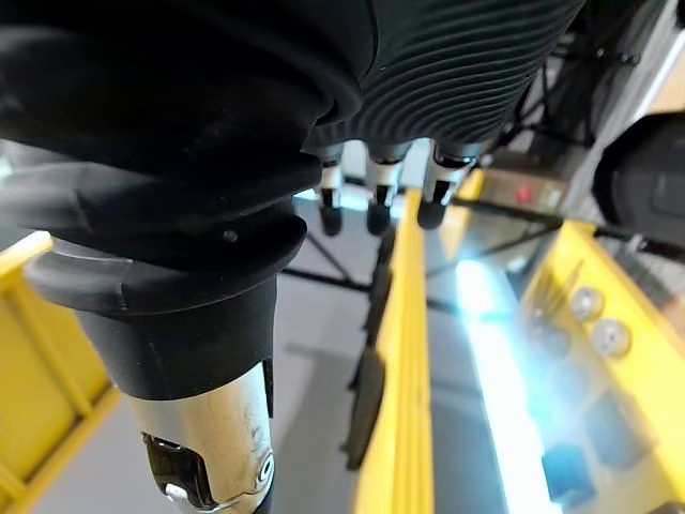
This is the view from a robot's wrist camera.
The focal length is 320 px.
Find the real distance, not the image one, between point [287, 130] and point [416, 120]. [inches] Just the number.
1.4

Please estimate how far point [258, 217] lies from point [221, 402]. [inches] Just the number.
1.8

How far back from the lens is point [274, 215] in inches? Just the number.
2.7

